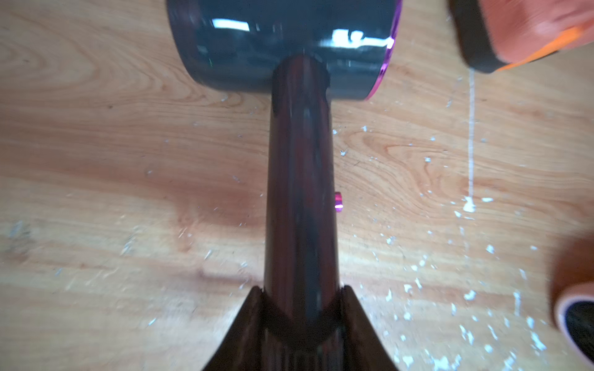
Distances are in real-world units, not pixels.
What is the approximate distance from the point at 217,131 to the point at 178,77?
0.047 m

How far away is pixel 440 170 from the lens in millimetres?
189

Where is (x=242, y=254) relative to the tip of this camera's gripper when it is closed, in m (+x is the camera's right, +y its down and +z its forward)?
(-0.045, 0.003, 0.064)

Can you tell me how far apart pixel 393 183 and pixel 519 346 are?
193 mm

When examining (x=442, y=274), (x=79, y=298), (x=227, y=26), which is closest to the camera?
(x=227, y=26)

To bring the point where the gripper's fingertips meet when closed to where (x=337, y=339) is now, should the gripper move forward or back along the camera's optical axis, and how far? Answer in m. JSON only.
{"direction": "back", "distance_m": 0.020}

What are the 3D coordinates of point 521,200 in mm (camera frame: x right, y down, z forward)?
(215, 19, 202)

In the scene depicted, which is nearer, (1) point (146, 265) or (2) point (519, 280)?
(1) point (146, 265)

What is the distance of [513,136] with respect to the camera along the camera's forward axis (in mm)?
202

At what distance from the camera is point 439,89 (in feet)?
0.625

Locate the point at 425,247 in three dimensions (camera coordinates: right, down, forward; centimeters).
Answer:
(11.1, 5.7, 18.4)

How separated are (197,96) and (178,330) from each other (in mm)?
161

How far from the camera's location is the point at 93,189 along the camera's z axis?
5.69 inches

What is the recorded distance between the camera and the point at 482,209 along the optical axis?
19.4 cm

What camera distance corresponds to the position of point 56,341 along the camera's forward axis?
0.455ft

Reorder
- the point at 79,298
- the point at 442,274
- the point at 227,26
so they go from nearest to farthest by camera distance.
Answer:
the point at 227,26 → the point at 79,298 → the point at 442,274

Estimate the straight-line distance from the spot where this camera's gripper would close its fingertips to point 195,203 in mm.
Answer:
104

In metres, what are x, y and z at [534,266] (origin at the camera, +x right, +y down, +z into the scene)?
(0.227, 0.079, 0.202)

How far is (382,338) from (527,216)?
0.589 feet

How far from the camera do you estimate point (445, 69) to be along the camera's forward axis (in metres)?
0.192

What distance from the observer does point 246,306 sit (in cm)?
8.0

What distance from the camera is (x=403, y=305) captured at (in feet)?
0.587

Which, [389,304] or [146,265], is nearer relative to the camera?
[146,265]

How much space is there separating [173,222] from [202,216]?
0.78 inches

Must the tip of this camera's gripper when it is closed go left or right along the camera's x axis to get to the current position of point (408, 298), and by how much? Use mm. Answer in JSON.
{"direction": "right", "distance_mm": 93}

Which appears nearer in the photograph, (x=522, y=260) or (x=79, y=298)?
(x=79, y=298)

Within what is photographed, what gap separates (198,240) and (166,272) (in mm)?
30
